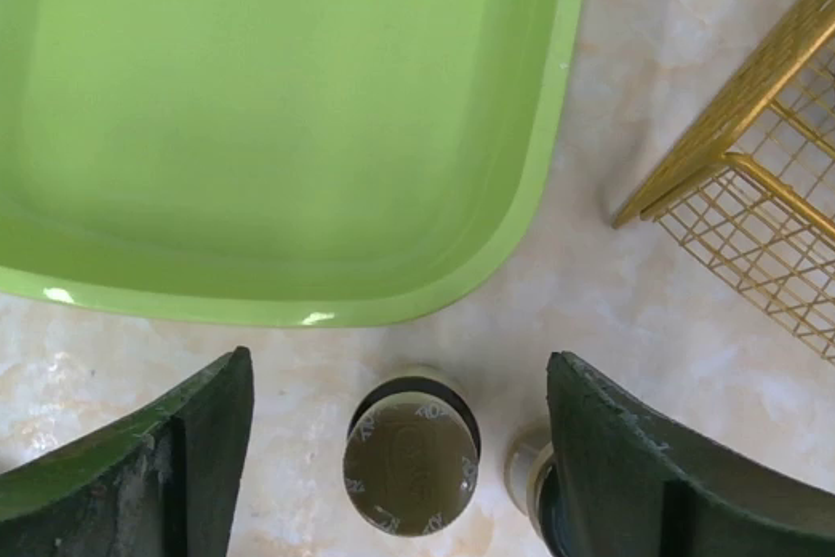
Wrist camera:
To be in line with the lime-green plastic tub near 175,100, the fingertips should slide 11cm left.
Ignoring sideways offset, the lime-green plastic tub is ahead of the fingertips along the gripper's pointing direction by 18cm.
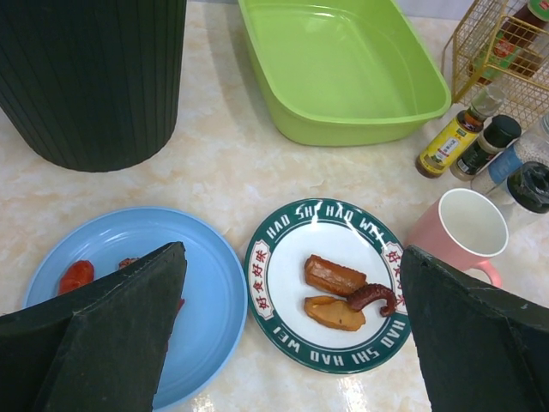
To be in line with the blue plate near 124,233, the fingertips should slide 17cm left.
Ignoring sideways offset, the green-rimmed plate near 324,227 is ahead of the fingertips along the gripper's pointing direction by 19cm.
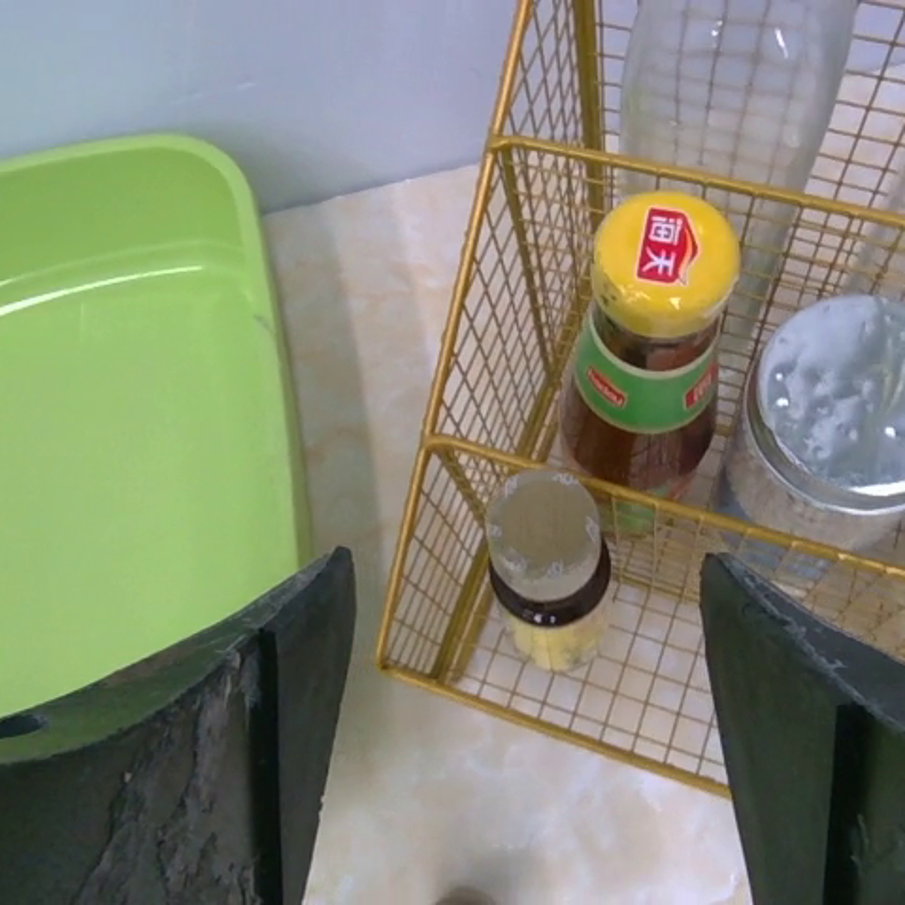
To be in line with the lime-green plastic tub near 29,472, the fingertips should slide 28cm left.
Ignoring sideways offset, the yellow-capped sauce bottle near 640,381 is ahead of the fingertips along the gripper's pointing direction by 7cm.
